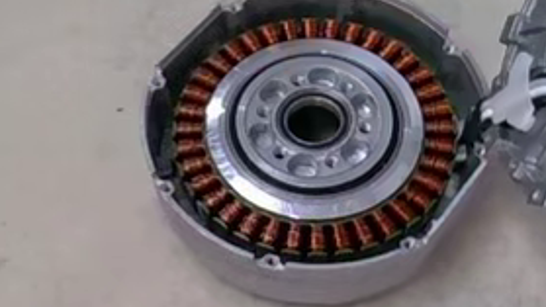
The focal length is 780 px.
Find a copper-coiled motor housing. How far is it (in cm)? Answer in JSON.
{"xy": [310, 163], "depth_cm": 20.3}
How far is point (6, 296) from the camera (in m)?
0.214
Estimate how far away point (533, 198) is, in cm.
16.3
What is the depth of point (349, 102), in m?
0.207
